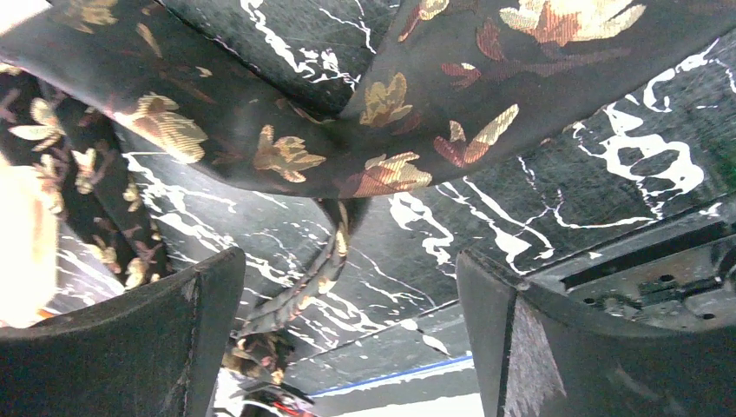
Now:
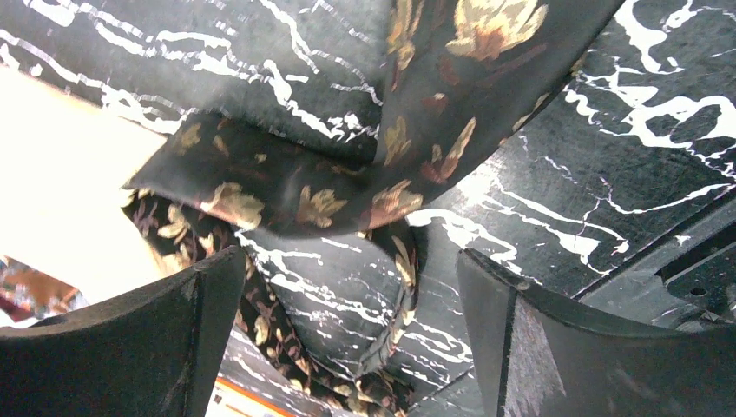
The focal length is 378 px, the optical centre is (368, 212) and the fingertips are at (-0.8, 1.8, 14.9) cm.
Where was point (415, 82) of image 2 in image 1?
[437, 41]
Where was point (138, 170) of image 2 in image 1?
[3, 36]
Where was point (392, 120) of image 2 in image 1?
[386, 75]
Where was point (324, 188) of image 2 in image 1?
[290, 133]
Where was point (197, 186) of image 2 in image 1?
[111, 86]
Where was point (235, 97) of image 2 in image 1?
out of view
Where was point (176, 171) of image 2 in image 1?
[76, 56]
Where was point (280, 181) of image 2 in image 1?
[228, 109]
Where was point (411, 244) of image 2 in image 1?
[350, 213]
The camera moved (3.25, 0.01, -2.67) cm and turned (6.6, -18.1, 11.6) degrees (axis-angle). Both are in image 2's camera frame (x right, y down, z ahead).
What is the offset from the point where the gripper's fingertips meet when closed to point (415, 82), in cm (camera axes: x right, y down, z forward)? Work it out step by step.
Match in image 1: (437, 41)
Lens distortion: small
Without the rotation = (437, 41) rotated by (-6.6, 18.1, -11.6) degrees = (530, 54)
Parallax in x = 530 − 415 = 115 px
Pixels from centre = 530 − 368 = 162 px
Depth = (focal length × move right − pixels from centre × move ahead) ÷ parallax = (378 × 3.25 − 162 × (-2.67)) ÷ 115 = (1228.5 − (-432.54)) ÷ 115 = 1661.04 ÷ 115 = 14.4 cm
Right of the camera = (x − centre x) × depth ÷ focal length = (415 − 368) × 14.4 ÷ 378 = 1.8 cm
Down from the camera = (y − centre y) × depth ÷ focal length = (82 − 212) × 14.4 ÷ 378 = -5.0 cm
Offset = (right, down, depth) − fingertips = (1.8, -5.0, 14.4) − (-0.8, 1.8, 14.9) = (2.6, -6.8, -0.5) cm
Between the fingers? no
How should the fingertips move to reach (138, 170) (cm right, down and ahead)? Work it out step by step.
Match in image 1: (3, 36)
Lens distortion: small
Without the rotation = (3, 36) rotated by (-6.6, 18.1, -11.6) degrees = (175, 164)
Parallax in x = 175 − 138 = 37 px
Pixels from centre = 175 − 368 = -193 px
Depth = (focal length × move right − pixels from centre × move ahead) ÷ parallax = (378 × 3.25 − (-193) × (-2.67)) ÷ 37 = (1228.5 − 515.31) ÷ 37 = 713.19 ÷ 37 = 19.3 cm
Right of the camera ≈ -11.9 cm
Down from the camera ≈ -2.2 cm
Offset = (right, down, depth) − fingertips = (-11.9, -2.2, 19.3) − (-0.8, 1.8, 14.9) = (-11.1, -4.0, 4.4) cm
Between the fingers? no
